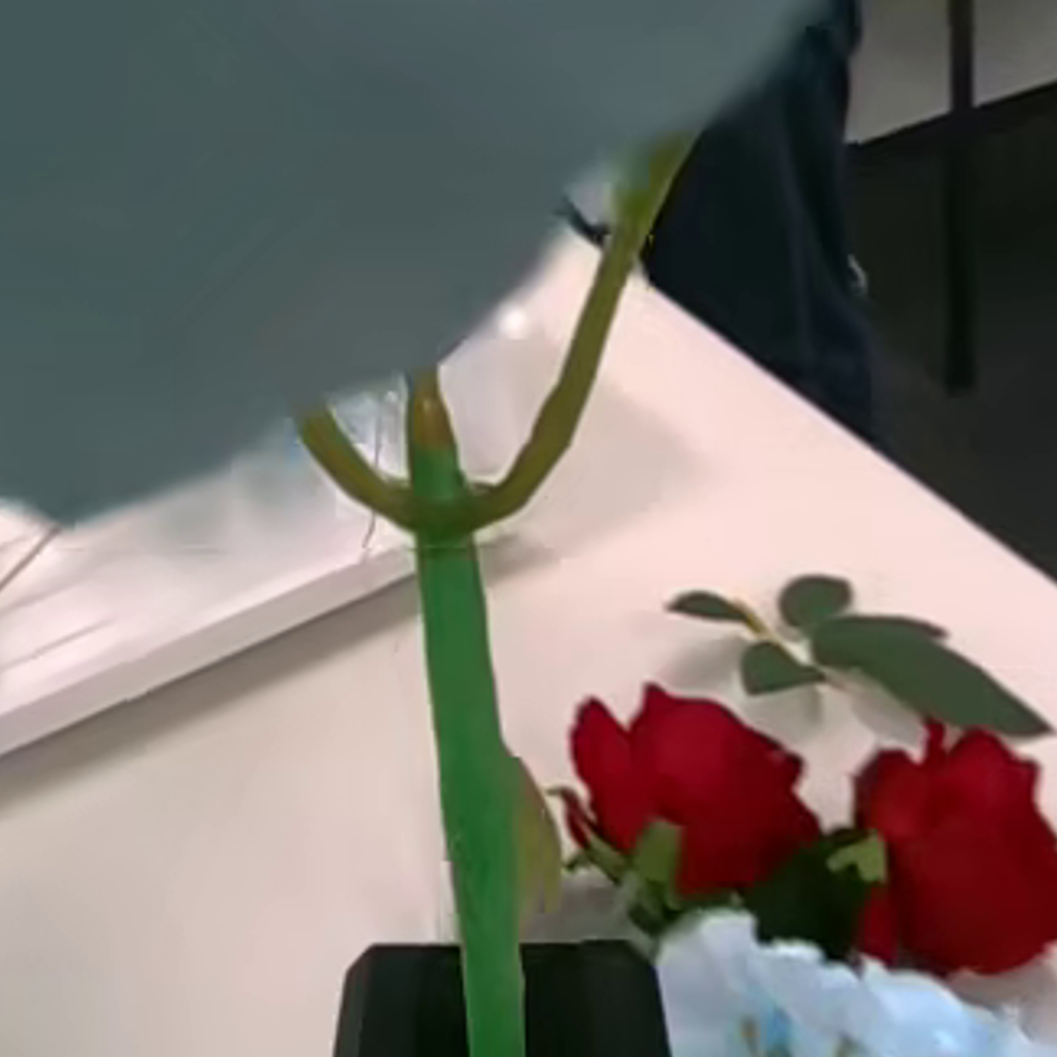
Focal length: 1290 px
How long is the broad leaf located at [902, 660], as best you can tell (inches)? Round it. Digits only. 4
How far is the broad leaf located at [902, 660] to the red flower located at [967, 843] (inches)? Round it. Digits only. 6
